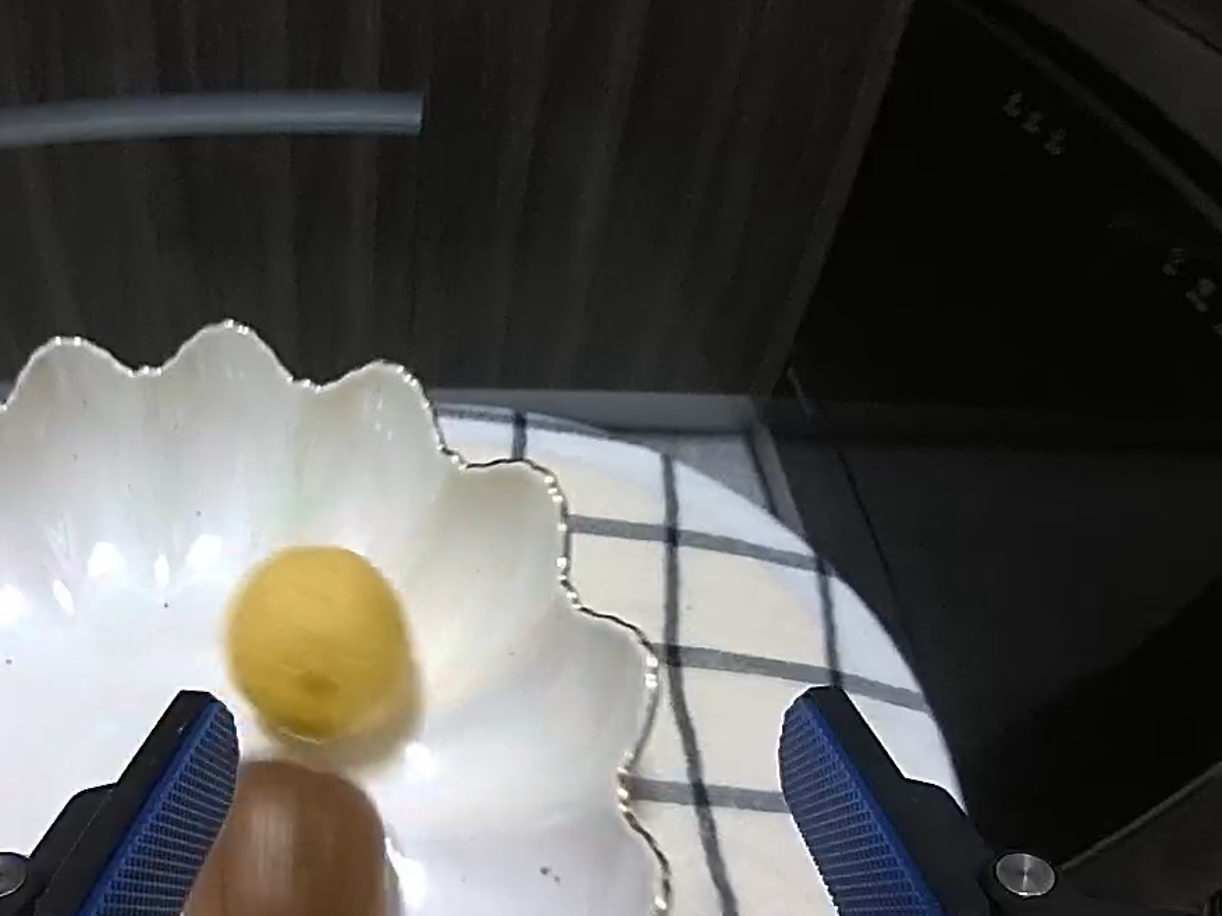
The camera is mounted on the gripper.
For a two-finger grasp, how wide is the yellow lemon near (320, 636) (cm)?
5.0cm
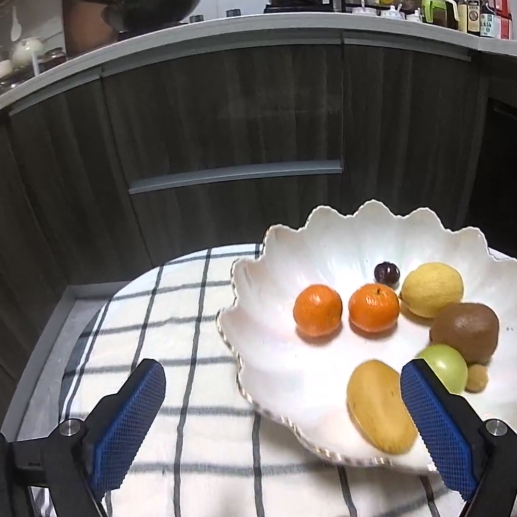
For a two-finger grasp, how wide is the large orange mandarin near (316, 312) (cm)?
4.3cm
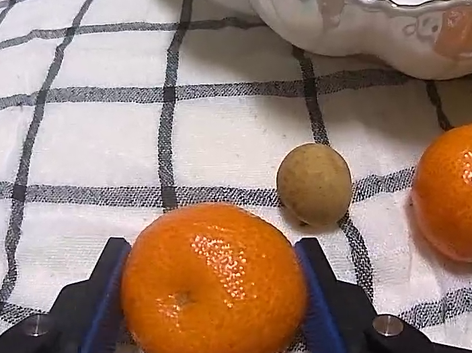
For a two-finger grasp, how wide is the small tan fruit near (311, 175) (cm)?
2.4cm
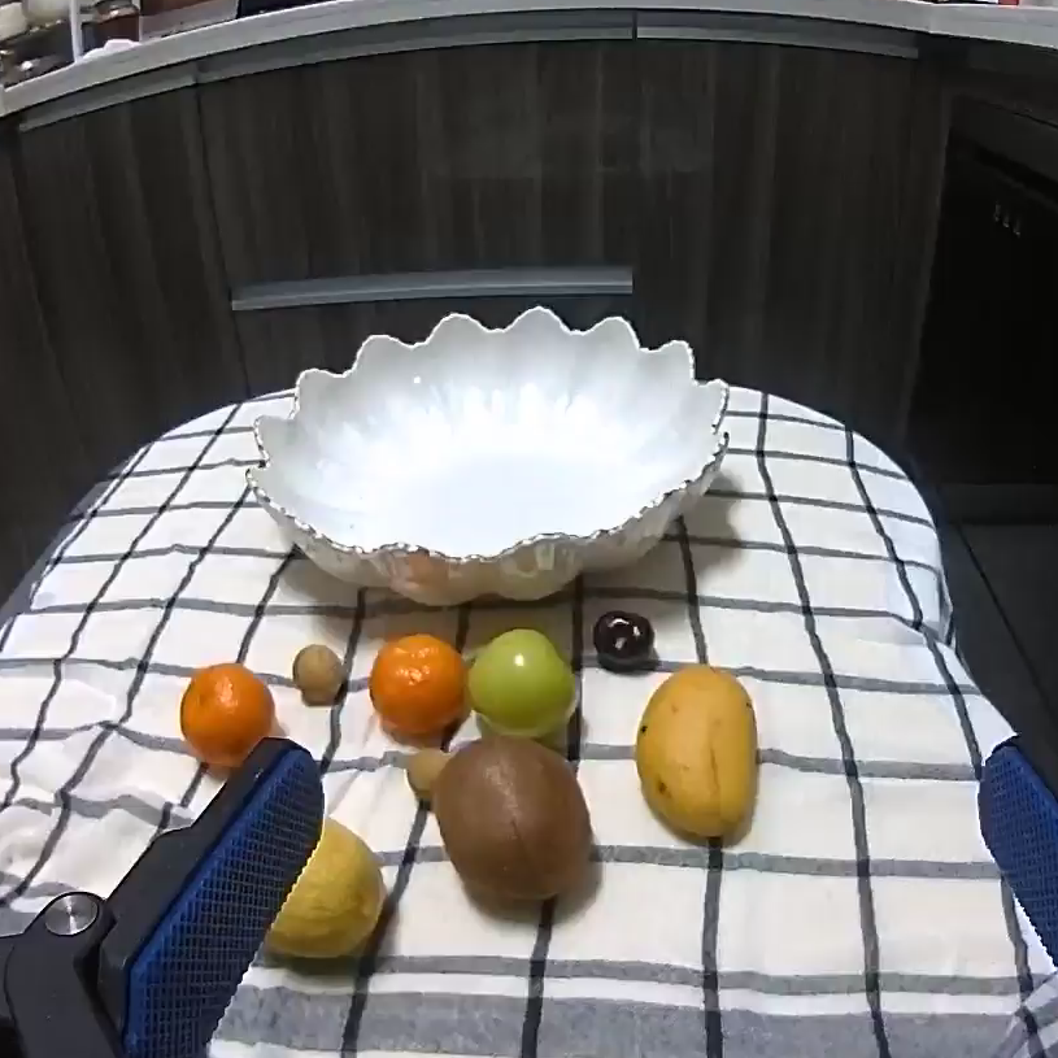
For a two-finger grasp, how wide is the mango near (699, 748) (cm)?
4.9cm
